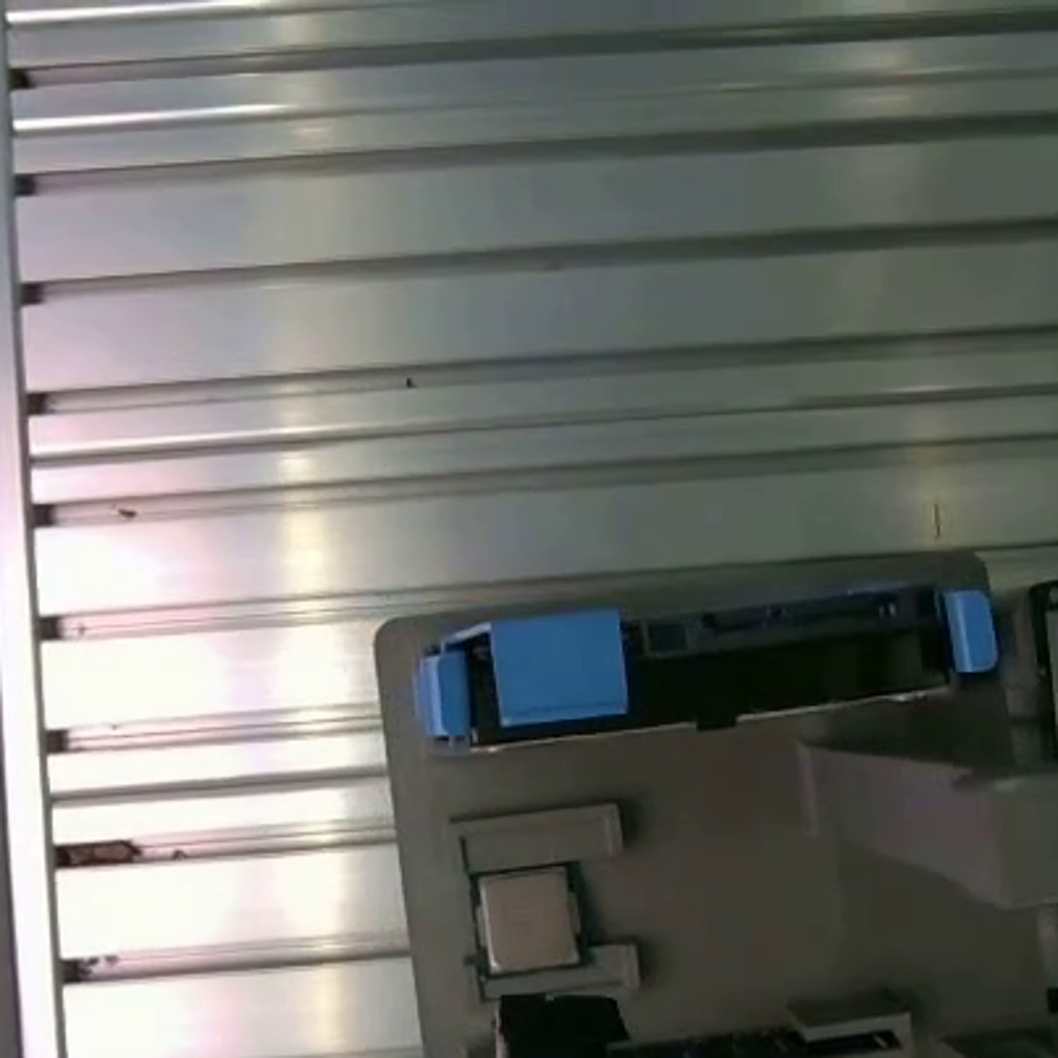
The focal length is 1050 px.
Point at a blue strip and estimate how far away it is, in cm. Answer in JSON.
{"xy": [972, 631], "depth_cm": 20.5}
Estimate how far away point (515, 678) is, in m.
0.207
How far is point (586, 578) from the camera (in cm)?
36.8
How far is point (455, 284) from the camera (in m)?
0.374
